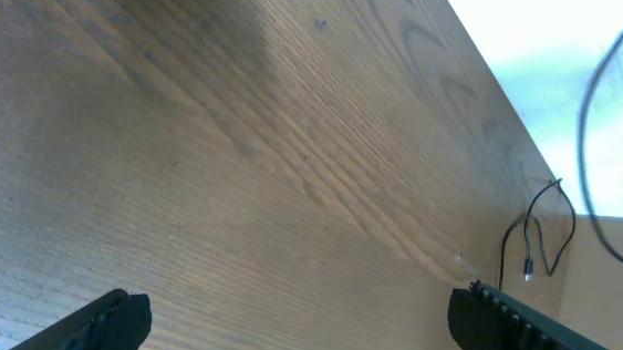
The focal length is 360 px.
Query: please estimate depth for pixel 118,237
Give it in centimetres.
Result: around 23.6 cm
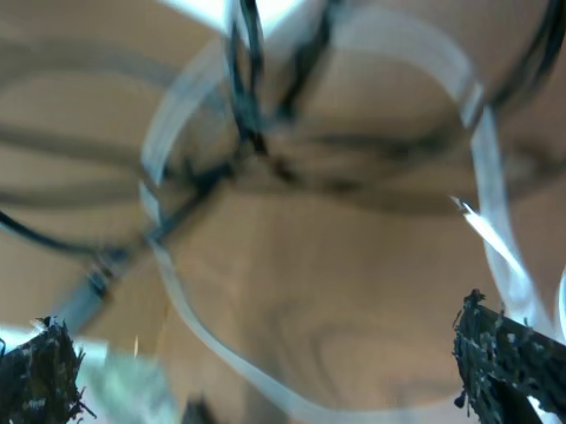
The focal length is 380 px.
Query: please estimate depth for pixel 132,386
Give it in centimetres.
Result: around 86.4 cm
